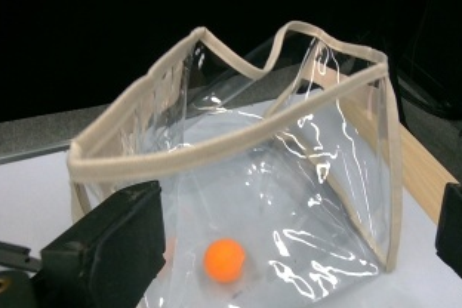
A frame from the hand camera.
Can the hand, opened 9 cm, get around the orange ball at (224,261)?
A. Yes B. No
A
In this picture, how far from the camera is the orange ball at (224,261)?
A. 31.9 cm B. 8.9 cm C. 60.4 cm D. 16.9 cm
A
